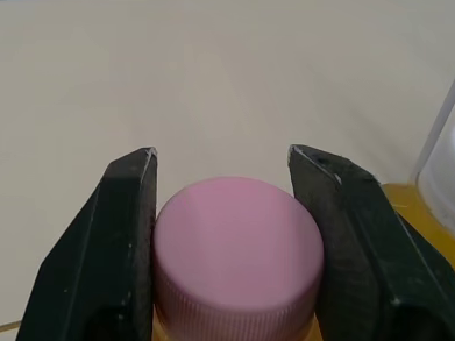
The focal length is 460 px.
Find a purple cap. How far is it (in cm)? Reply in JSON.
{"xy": [236, 246], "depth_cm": 7.7}
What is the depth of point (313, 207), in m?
0.084
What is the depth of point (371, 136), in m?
0.330
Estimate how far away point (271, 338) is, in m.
0.071
